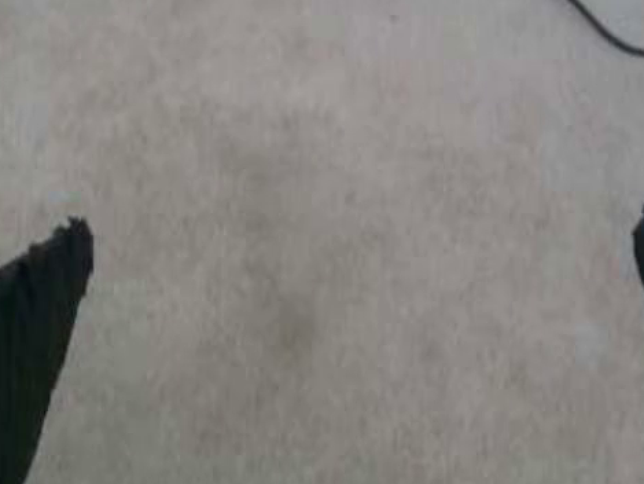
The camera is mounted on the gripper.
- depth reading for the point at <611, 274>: 25.2 inches
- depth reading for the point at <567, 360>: 22.9 inches
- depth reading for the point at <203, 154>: 28.0 inches
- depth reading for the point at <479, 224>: 26.3 inches
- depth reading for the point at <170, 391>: 21.8 inches
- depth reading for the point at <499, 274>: 25.0 inches
